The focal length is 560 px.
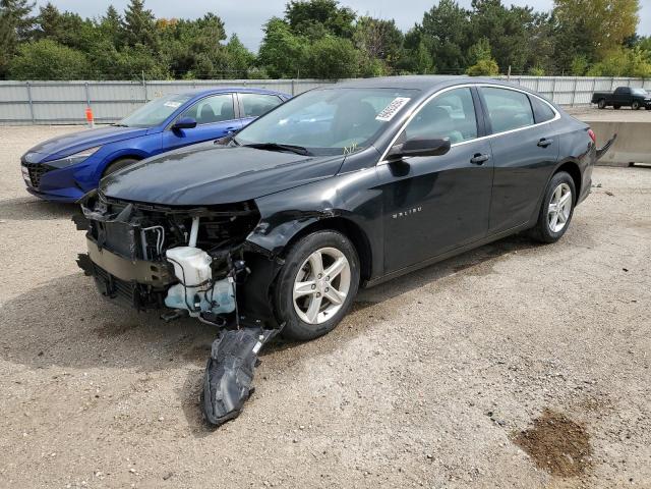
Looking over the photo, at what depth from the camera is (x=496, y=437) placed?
2.75 meters

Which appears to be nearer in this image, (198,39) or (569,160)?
(569,160)

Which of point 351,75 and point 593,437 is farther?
point 351,75

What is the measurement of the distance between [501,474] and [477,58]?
188 feet

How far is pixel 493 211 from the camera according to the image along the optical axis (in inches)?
189

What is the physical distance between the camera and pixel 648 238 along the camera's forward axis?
607 cm

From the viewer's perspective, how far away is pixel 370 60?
134 ft

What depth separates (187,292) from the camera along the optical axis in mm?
3293

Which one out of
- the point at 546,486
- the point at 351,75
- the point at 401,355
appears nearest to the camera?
the point at 546,486

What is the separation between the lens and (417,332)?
3.86m

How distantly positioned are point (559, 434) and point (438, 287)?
198cm

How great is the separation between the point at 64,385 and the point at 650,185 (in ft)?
30.0

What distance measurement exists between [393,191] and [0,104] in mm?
25473

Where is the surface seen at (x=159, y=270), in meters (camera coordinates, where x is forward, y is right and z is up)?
(3.28, -0.97, -0.15)

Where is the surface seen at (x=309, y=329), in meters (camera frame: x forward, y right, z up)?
(3.62, -0.10, -0.55)

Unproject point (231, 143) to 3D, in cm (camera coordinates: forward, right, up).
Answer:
(459, -77, 83)

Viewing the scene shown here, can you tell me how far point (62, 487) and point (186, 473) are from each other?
53 centimetres

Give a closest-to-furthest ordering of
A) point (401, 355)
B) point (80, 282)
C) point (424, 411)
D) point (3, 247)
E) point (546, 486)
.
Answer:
point (546, 486) → point (424, 411) → point (401, 355) → point (80, 282) → point (3, 247)

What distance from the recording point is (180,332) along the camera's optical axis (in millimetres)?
3842

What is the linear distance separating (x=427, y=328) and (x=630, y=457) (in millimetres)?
1539

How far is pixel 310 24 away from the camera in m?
51.7

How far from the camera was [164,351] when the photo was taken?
3586 millimetres

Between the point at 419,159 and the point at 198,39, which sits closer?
the point at 419,159
